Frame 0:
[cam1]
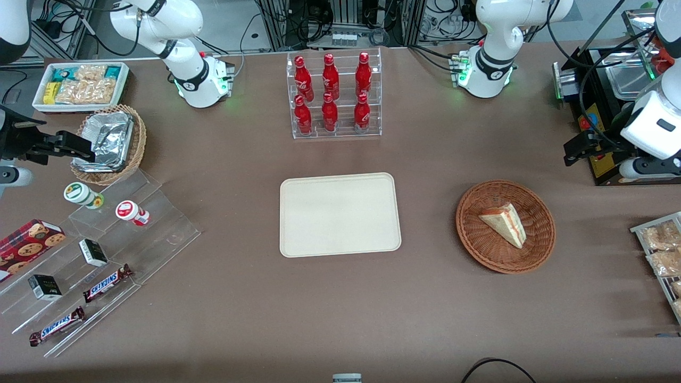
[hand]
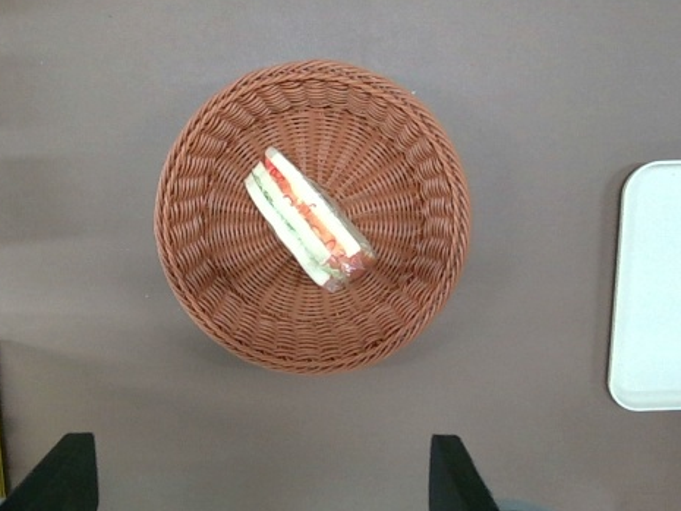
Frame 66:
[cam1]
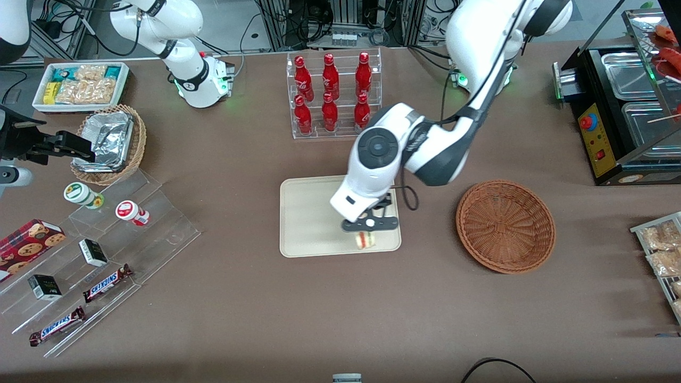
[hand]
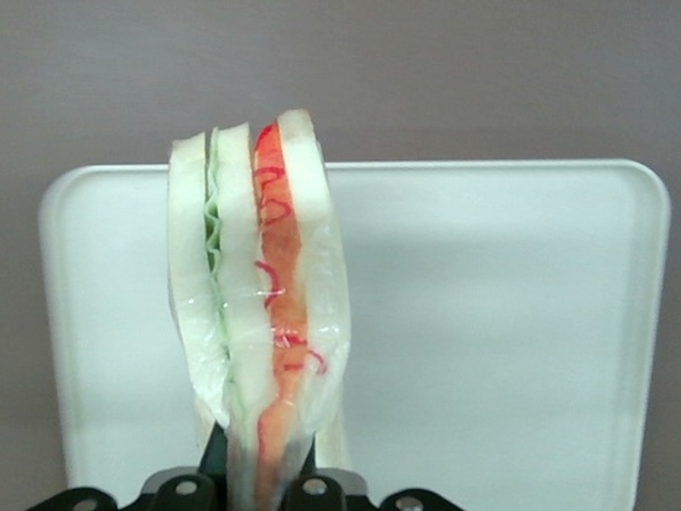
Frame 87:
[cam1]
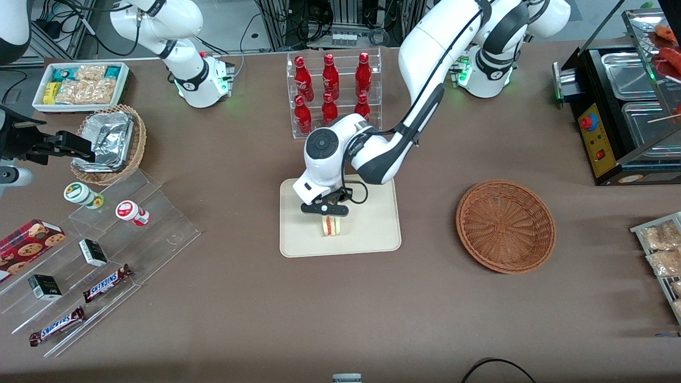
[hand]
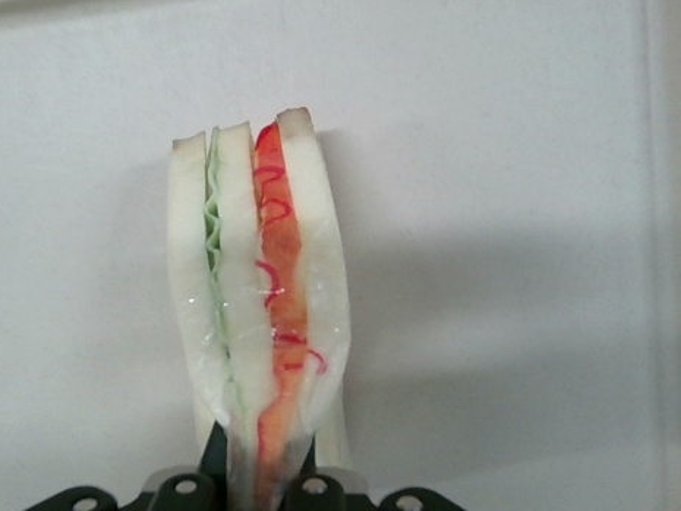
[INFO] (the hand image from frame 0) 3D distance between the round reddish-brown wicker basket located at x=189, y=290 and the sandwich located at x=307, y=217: 14.7 cm.
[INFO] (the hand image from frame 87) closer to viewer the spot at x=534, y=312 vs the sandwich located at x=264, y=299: The sandwich located at x=264, y=299.
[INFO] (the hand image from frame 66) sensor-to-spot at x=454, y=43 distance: 34.1 cm.
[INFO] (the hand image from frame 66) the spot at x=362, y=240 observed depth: 35.6 cm.
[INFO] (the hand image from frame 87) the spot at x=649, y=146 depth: 22.7 cm.
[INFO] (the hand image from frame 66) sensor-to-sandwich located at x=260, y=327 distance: 13.3 cm.
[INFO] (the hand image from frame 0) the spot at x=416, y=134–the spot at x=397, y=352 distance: 23.0 cm.
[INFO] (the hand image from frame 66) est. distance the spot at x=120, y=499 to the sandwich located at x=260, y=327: 30.5 cm.
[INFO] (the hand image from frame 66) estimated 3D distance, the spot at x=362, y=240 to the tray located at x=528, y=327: 12.5 cm.
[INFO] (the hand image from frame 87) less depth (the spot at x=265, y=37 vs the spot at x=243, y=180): The spot at x=243, y=180.
